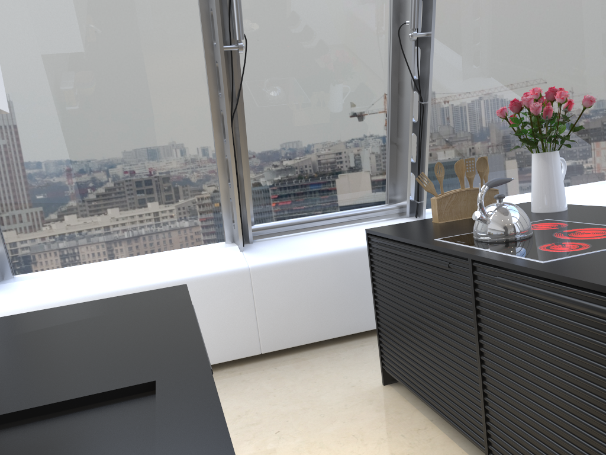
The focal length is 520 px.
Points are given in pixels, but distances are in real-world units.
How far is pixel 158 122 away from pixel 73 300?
3.96 feet

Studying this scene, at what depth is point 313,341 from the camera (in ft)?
11.4

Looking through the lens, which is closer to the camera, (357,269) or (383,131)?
(357,269)

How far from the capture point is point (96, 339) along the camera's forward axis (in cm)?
136

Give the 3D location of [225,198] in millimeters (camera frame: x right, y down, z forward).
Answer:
(-535, -199, 3637)

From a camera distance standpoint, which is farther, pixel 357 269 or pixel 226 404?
pixel 357 269

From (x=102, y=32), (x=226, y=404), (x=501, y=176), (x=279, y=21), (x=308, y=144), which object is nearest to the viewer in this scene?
(x=226, y=404)

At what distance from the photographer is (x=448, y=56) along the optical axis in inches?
148

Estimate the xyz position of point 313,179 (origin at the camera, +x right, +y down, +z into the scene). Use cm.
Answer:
(8, -35, 381)

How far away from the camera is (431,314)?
2181mm

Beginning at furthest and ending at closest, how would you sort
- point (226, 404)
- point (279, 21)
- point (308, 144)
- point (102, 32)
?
point (308, 144)
point (279, 21)
point (102, 32)
point (226, 404)

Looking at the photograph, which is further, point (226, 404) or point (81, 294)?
point (81, 294)

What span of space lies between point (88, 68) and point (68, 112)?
0.30 metres

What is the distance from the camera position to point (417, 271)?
2.24 meters

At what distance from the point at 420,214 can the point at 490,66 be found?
1219mm

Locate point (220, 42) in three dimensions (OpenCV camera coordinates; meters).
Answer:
(-0.47, -1.05, 2.99)

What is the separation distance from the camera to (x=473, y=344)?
1.90m

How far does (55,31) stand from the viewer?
3.00 metres

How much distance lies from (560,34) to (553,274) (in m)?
3.23

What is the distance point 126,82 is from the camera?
321cm

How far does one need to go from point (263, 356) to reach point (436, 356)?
156 cm

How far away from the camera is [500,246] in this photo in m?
1.87

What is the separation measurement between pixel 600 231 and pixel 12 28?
311 centimetres
